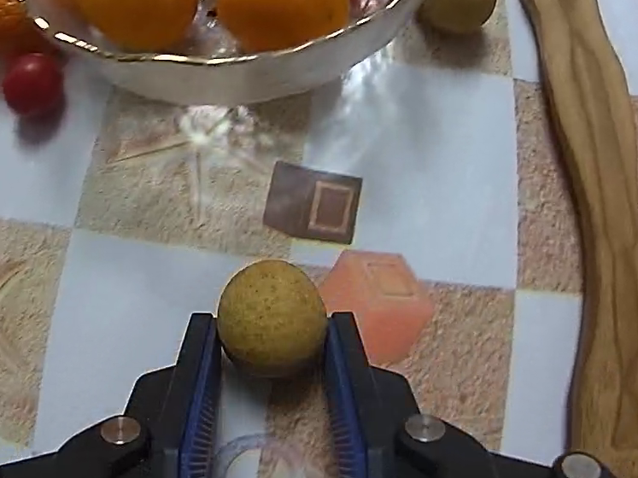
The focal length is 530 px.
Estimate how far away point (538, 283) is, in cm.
13.3
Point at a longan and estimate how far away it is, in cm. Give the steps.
Pixel: (272, 329)
Edges: (271, 259), (271, 378)
Size in pixels = 378 - 259 = 119 px
True size ~ 2.7 cm
Distance from the camera = focal length * true size / size in pixels = 530 * 2.7 / 119 = 12.0 cm
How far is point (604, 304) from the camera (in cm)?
11.9
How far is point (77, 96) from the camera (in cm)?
16.1
